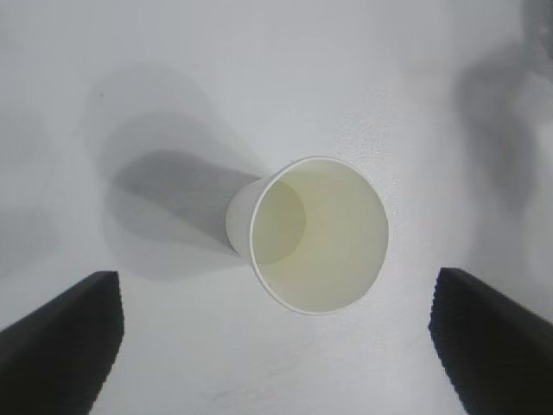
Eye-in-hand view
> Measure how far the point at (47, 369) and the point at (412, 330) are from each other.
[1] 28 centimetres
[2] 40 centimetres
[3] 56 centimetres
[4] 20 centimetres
1
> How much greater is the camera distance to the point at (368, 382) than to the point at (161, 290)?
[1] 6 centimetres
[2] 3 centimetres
1
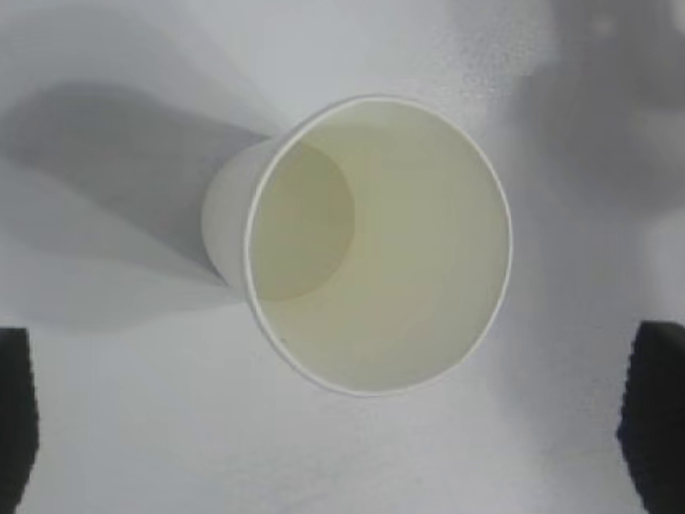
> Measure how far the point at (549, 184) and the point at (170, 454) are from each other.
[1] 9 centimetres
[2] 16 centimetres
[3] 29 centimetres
2
